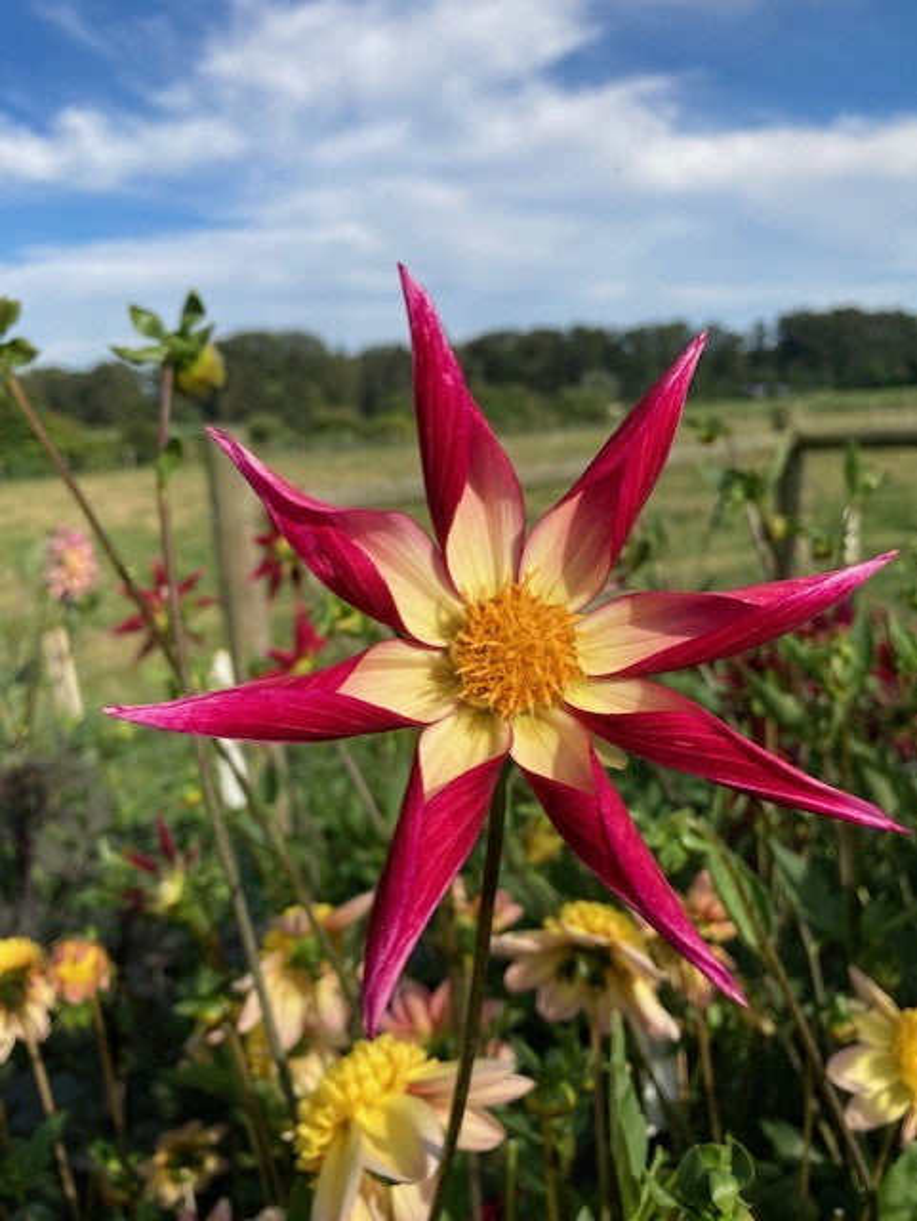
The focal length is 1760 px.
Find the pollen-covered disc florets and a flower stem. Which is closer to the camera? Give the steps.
Pollen-covered disc florets: at (515, 653), depth ≈ 31.6 cm
Flower stem: at (475, 989), depth ≈ 27.7 cm
Depths: 27.7 < 31.6
Closer to the camera: flower stem
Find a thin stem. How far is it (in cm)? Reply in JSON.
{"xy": [807, 1042], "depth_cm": 35.2}
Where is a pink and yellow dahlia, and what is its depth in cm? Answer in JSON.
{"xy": [517, 655], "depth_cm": 31.6}
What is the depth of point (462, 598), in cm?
33.4
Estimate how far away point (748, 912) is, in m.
0.353
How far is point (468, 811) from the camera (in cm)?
27.8
